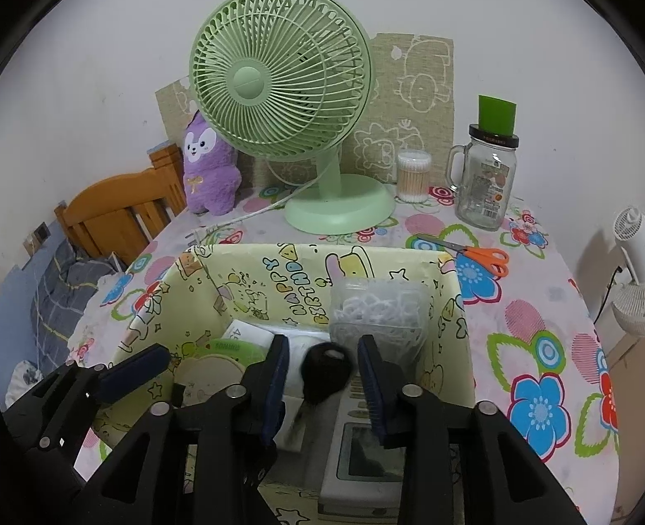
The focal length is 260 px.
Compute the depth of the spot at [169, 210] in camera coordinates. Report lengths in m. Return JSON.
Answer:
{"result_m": 0.620}
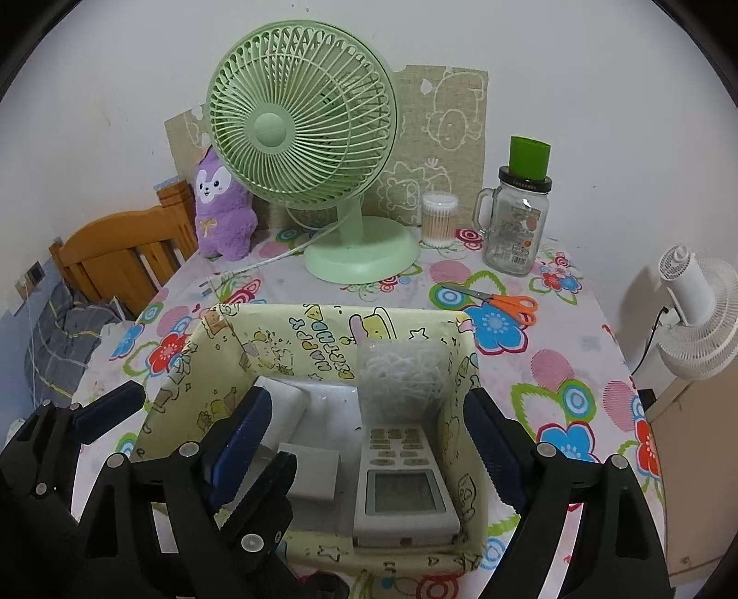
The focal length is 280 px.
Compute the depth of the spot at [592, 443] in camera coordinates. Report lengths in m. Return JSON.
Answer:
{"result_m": 0.180}
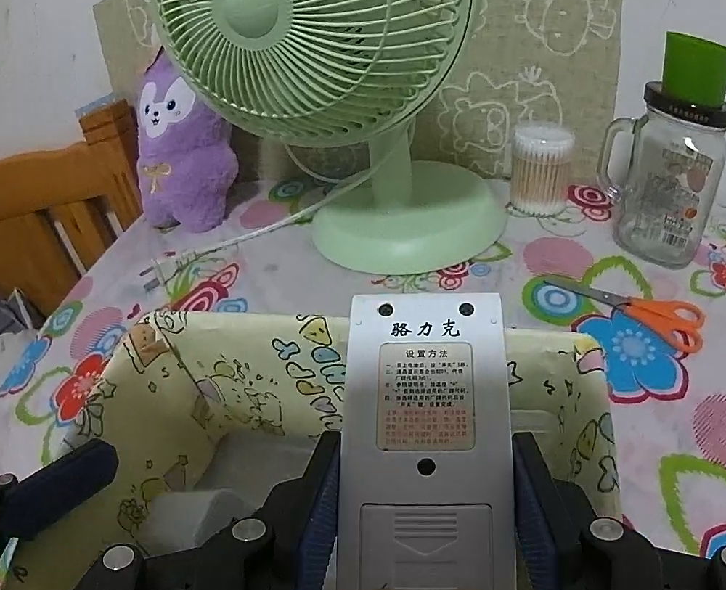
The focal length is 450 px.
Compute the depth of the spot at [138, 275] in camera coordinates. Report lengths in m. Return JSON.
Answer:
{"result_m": 0.413}
